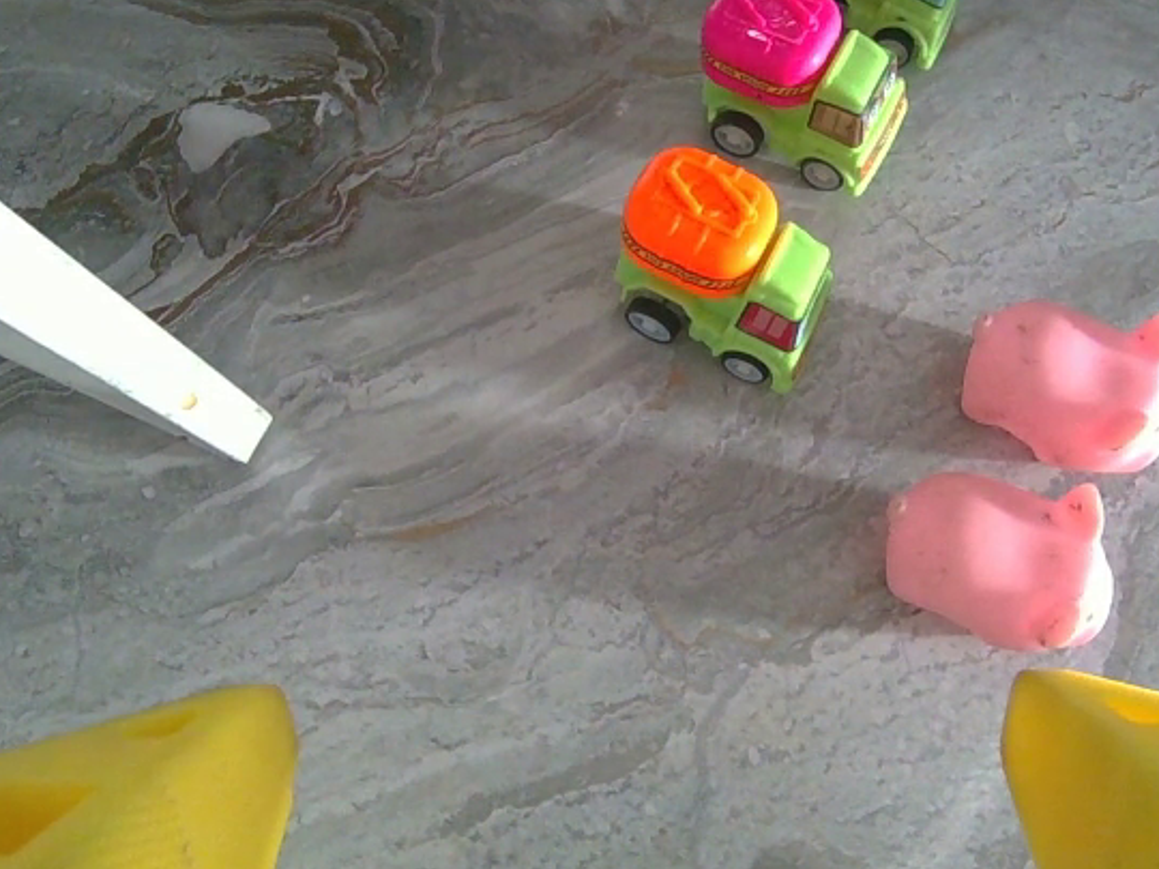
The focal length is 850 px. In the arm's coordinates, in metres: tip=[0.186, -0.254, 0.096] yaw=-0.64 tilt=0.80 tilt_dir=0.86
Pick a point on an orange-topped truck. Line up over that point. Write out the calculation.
Orange-topped truck: at (724, 267)
Going straight down, the gripper lands at: (612, 720)
Error right in the picture ≈ 0.020 m
Error up in the picture ≈ 0.084 m
Picture right, in the arm's axes = (cos(yaw), sin(yaw)) = (cos(-0.64), sin(-0.64)) = (0.802, -0.597)
Picture up, in the arm's axes = (-sin(yaw), cos(yaw)) = (0.597, 0.802)
Move = error right × picture right + error up × picture up = 0.020 × (0.802, -0.597) + 0.084 × (0.597, 0.802) = (0.066, 0.055) m
Goal = tip + move = (0.186, -0.254) + (0.066, 0.055) = (0.252, -0.199) m
Distance to move = √(0.066² + 0.055²) = 0.086 m
Lined up before moving (within 0.02 m)? 0.086 ≥ 0.02, so no
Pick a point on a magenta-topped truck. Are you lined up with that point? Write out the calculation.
Magenta-topped truck: at (803, 80)
Going straight down, the gripper lands at: (612, 720)
Error right in the picture ≈ 0.040 m
Error up in the picture ≈ 0.132 m
Picture right, in the arm's axes = (cos(yaw), sin(yaw)) = (cos(-0.64), sin(-0.64)) = (0.802, -0.597)
Picture up, in the arm's axes = (-sin(yaw), cos(yaw)) = (0.597, 0.802)
Move = error right × picture right + error up × picture up = 0.040 × (0.802, -0.597) + 0.132 × (0.597, 0.802) = (0.111, 0.082) m
Goal = tip + move = (0.186, -0.254) + (0.111, 0.082) = (0.297, -0.172) m
Distance to move = √(0.111² + 0.082²) = 0.138 m
Lined up (within 0.02 m)? 0.138 ≥ 0.02, so no
